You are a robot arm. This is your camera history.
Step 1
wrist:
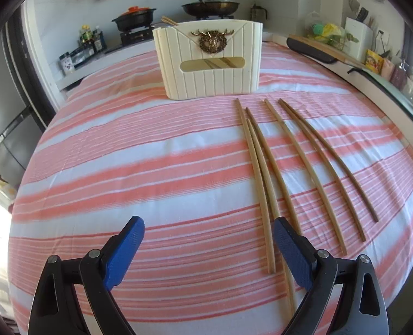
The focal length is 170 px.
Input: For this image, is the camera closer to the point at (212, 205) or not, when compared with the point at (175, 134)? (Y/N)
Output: Y
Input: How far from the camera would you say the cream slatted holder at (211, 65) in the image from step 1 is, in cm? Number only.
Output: 21.5
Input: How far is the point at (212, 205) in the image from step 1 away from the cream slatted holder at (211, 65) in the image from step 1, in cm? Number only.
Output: 19.5
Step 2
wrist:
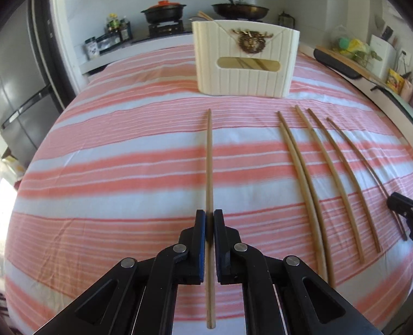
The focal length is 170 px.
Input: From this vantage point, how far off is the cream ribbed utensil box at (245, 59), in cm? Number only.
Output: 20.3
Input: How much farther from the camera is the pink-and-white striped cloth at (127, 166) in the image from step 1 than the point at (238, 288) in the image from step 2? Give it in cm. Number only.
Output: 8.4
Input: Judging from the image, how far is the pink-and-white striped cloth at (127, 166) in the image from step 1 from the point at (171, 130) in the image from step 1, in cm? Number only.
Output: 7.1
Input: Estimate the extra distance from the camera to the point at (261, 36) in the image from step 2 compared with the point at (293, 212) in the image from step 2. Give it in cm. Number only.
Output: 4.0
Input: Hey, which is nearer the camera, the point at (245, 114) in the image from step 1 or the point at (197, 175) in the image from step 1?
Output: point at (197, 175) in the image from step 1
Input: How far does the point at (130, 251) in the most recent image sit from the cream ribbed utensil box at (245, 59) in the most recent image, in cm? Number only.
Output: 26.8
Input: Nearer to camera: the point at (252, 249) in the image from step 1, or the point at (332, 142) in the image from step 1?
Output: point at (252, 249) in the image from step 1
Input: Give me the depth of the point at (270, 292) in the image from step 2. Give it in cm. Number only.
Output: 4.6
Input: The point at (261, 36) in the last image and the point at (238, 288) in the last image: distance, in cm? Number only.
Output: 27.8
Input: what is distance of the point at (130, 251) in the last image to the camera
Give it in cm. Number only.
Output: 11.2
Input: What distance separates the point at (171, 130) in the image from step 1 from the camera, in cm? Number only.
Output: 20.7
